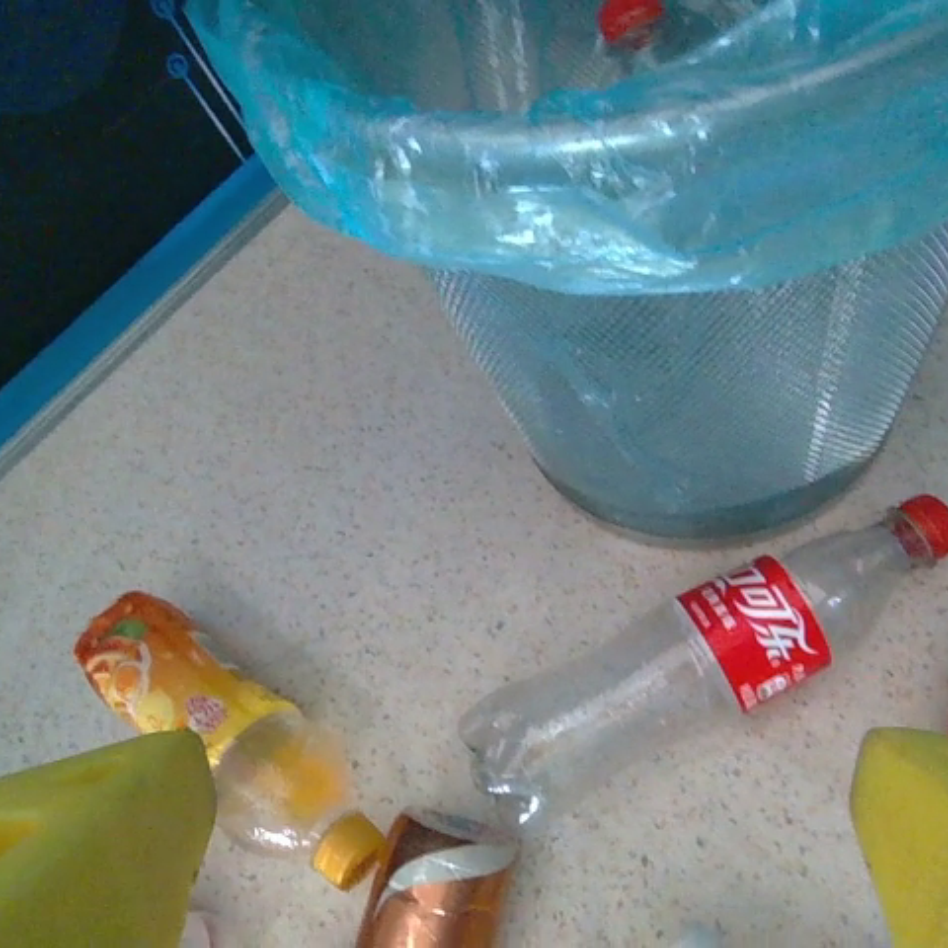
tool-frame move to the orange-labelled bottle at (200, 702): left: 16.0 centimetres, then down: 19.4 centimetres, then forward: 22.4 centimetres
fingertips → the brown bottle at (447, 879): 25.3 centimetres
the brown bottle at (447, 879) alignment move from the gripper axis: left: 3.1 centimetres, then down: 20.9 centimetres
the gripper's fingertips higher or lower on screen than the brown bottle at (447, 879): higher
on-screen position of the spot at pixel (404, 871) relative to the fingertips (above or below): below
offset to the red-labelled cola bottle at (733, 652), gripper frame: right: 8.8 centimetres, then down: 13.6 centimetres, then forward: 19.1 centimetres
